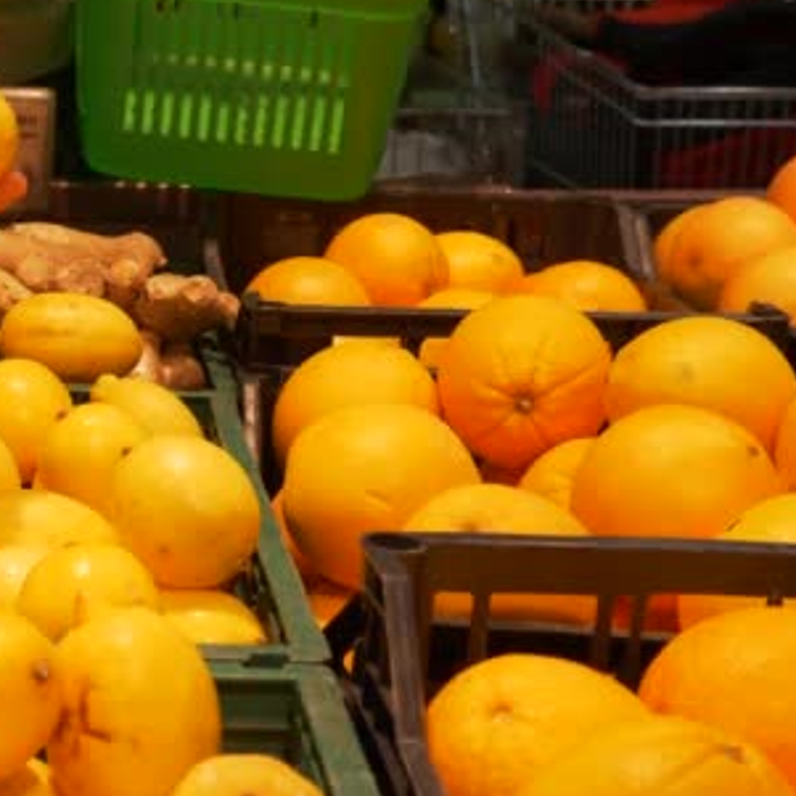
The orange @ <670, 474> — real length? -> Approximately 0.08 m.
